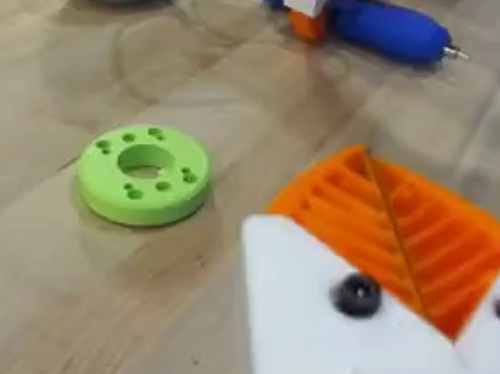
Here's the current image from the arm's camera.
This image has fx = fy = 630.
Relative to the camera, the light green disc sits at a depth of 44.3 centimeters.
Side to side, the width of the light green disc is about 8.5 centimeters.
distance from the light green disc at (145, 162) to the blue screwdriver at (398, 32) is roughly 27.9 centimeters
